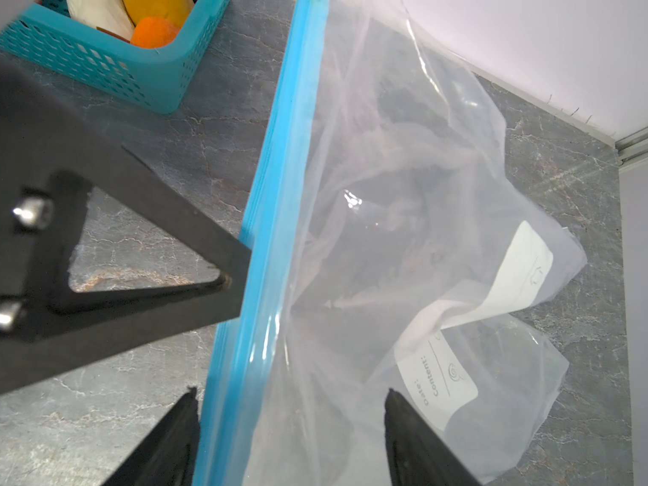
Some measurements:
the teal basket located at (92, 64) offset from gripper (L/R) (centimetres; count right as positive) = -16.3
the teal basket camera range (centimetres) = 23.8
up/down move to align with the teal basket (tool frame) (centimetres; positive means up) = 10.6
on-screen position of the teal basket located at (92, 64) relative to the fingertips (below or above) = above
